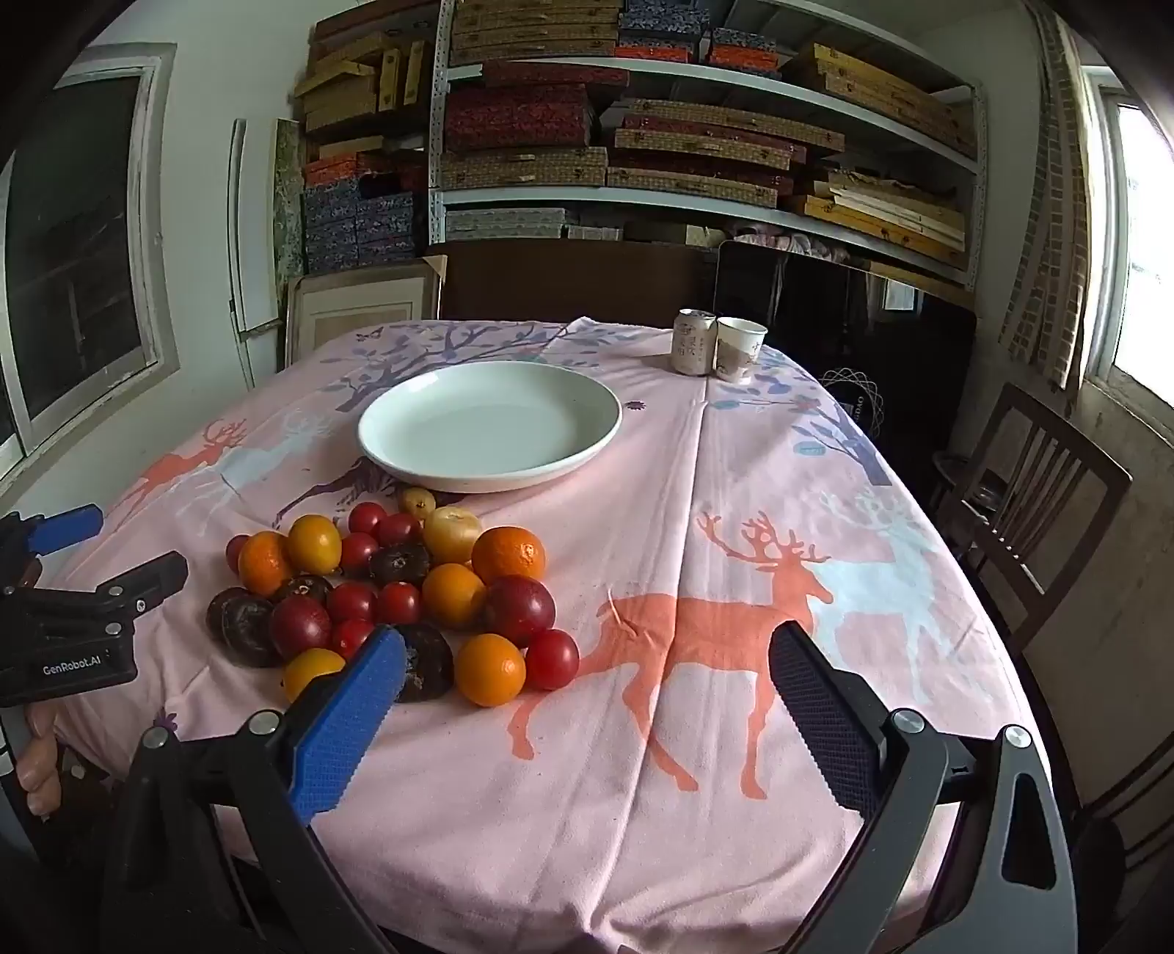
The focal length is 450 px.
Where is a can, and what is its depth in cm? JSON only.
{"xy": [695, 329], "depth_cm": 59.6}
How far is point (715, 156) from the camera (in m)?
1.03
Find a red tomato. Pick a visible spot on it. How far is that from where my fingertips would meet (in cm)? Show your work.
Where the fingertips would meet: at (594, 625), depth ≈ 12.9 cm
Red tomato: at (552, 657), depth ≈ 21.6 cm
Forward = object depth - fingertip depth = 21.6 - 12.9 = 8.7 cm
Right of the fingertips ≈ -2.0 cm
Down from the fingertips ≈ 4.2 cm
Distance = √(forward² + right² + down²) = √(8.7² + (-2.0)² + 4.2²) = 9.9 cm
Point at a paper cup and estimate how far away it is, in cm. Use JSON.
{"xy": [739, 339], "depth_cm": 57.6}
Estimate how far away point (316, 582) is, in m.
0.25
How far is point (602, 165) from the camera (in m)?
1.10
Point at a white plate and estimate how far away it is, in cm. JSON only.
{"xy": [483, 425], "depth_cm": 45.5}
